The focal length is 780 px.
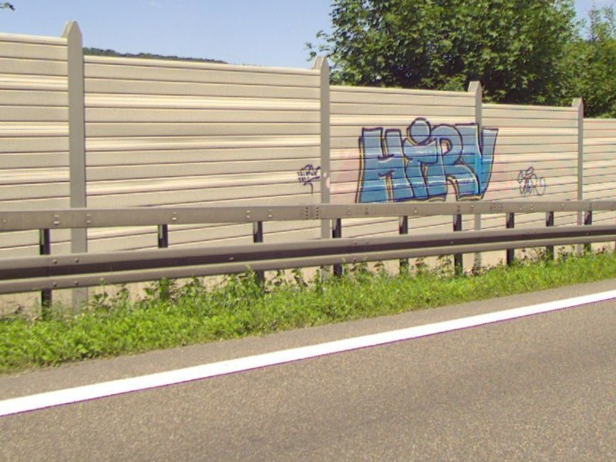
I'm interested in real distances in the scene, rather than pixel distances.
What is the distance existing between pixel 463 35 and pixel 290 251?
32.9 feet

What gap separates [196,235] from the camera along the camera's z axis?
10144 millimetres

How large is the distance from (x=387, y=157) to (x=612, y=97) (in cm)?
1450

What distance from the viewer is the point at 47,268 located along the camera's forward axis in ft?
23.5

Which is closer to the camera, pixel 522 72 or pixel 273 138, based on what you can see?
pixel 273 138

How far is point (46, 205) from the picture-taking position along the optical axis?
749cm

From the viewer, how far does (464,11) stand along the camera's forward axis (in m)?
17.0

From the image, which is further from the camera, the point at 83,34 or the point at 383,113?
the point at 383,113

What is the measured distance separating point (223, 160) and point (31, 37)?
295cm

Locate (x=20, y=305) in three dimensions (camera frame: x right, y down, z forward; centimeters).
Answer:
(-318, 79, 855)

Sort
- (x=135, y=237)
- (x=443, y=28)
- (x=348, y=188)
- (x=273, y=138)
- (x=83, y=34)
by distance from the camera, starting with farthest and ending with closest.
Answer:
(x=443, y=28)
(x=348, y=188)
(x=273, y=138)
(x=135, y=237)
(x=83, y=34)

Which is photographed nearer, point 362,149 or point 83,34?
point 83,34

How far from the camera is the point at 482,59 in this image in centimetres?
1696

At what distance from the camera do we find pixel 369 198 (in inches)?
488

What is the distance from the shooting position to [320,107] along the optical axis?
450 inches

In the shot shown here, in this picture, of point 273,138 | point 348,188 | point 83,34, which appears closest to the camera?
point 83,34

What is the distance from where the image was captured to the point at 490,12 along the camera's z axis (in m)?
18.6

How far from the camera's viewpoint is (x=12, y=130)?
8337 millimetres

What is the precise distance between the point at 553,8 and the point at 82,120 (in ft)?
38.0

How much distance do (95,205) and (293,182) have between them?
3147mm

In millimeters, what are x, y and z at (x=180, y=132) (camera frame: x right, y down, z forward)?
(-1620, -1208, 9818)

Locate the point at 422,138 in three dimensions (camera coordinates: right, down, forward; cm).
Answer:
(191, -150, 1316)

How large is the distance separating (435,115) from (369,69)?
405cm
